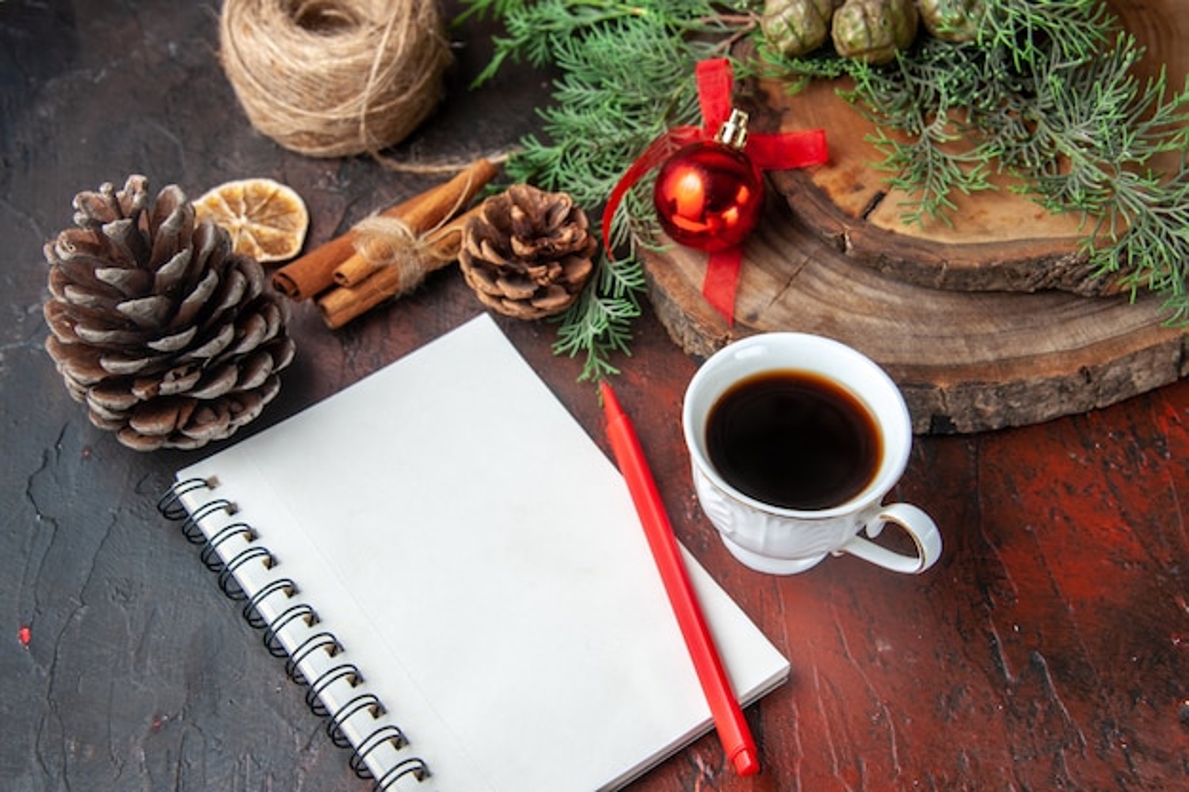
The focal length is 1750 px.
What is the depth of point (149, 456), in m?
0.62
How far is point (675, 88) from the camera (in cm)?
66.3
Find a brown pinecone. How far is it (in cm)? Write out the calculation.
Position in the image: (160, 320)
Edge pixels: (80, 192), (230, 433)
Span in the image = sqrt((230 - 80)^2 + (433 - 192)^2) = 284 px
Real span ≈ 9.5 cm
Distance = focal length * real span / span in the image = 1750 * 9.5 / 284 = 58.5 cm
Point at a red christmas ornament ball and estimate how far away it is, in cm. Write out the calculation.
Position in the image: (709, 196)
Edge pixels: (688, 245), (730, 147)
Span in the image = sqrt((730 - 688)^2 + (245 - 147)^2) = 107 px
Real span ≈ 3.7 cm
Distance = focal length * real span / span in the image = 1750 * 3.7 / 107 = 60.5 cm
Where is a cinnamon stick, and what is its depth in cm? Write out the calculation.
Position in the image: (405, 211)
Edge pixels: (276, 289), (496, 168)
Span in the image = sqrt((496 - 276)^2 + (289 - 168)^2) = 251 px
Real span ≈ 9.4 cm
Distance = focal length * real span / span in the image = 1750 * 9.4 / 251 = 65.5 cm
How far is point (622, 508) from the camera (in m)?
0.60
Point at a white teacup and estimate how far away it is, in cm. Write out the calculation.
Position in the image: (808, 508)
Edge pixels: (715, 354), (905, 572)
Span in the image = sqrt((905 - 715)^2 + (572 - 354)^2) = 289 px
Real span ≈ 9.3 cm
Distance = focal length * real span / span in the image = 1750 * 9.3 / 289 = 56.3 cm
